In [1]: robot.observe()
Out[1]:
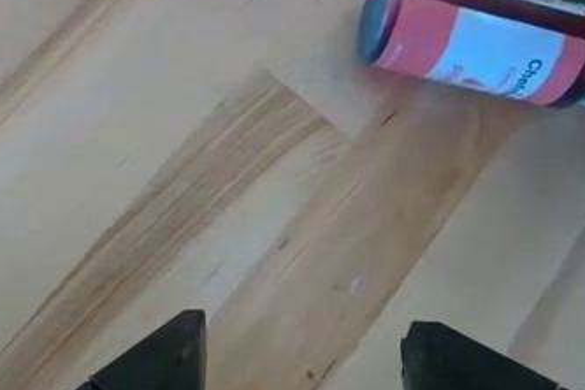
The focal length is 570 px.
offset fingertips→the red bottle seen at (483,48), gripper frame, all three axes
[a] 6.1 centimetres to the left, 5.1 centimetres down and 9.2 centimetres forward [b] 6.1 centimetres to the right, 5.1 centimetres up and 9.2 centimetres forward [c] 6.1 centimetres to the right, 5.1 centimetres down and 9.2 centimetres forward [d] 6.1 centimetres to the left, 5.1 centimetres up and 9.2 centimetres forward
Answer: b
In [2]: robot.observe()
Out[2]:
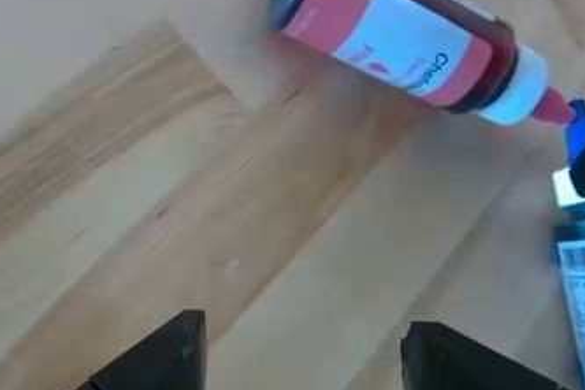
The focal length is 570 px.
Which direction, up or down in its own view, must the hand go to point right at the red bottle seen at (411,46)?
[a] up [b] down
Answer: a
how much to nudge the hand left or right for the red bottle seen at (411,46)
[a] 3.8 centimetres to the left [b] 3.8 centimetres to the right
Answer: b
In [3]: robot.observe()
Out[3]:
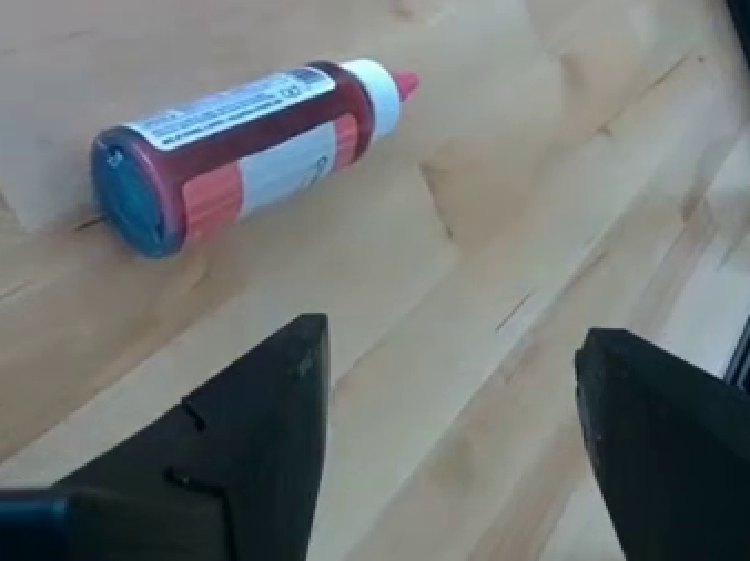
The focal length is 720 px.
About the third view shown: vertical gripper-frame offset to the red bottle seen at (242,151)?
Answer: 1.0 centimetres up
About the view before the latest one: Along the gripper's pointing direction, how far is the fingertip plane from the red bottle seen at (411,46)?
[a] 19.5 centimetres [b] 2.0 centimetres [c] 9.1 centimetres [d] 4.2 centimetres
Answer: c
